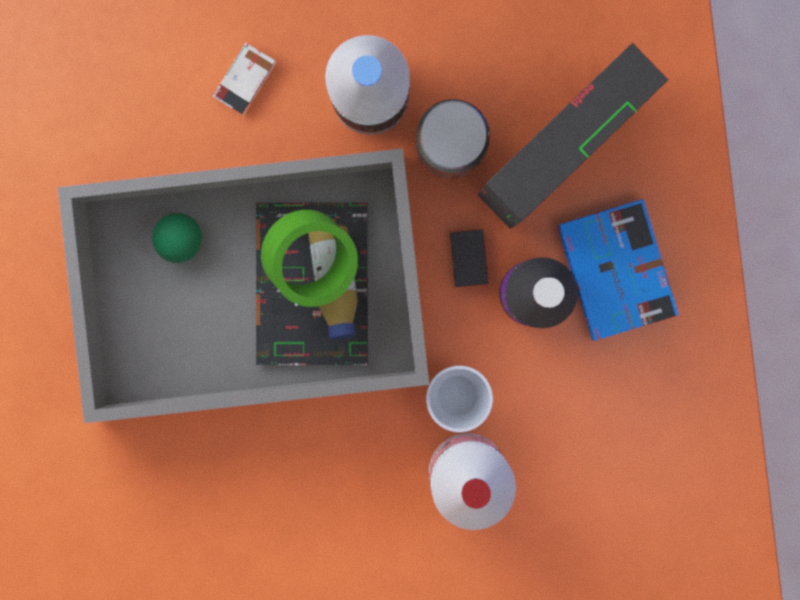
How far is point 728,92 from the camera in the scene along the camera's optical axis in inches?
139.31

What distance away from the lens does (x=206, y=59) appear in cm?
269.3

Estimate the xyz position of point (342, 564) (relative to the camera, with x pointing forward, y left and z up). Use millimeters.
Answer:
(2693, 66, -303)

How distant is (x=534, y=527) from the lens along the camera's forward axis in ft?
8.84

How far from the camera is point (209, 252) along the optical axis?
269.0 cm

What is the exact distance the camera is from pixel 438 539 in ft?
8.84

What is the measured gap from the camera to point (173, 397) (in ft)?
8.83

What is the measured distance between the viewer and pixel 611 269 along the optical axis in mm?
2649

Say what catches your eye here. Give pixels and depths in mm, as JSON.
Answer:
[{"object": "block", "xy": [469, 258], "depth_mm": 2672}, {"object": "cup", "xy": [459, 398], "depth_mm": 2689}]

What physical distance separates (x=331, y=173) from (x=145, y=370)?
31.0 centimetres

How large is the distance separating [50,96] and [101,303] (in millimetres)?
244

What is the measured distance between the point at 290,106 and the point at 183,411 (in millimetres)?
380

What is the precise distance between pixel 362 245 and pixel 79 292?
0.33 meters

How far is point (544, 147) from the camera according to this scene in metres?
2.42

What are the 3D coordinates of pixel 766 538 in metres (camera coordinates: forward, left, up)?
(2.693, -0.420, -0.273)
